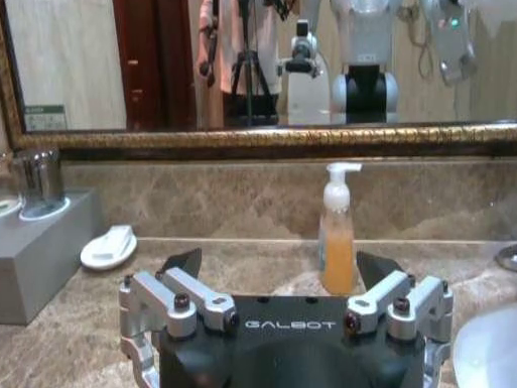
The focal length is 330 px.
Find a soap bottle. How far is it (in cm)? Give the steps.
Position in the image: (336, 223)
Opposite edges: (319, 227), (352, 229)
Span in the image = sqrt((352 - 319)^2 + (229 - 227)^2) = 33 px
Real span: about 5.1 cm
Depth = focal length * real span / span in the image = 330 * 5.1 / 33 = 51.0 cm
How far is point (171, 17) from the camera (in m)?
1.91
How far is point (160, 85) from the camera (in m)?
1.96
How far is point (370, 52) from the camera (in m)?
1.23
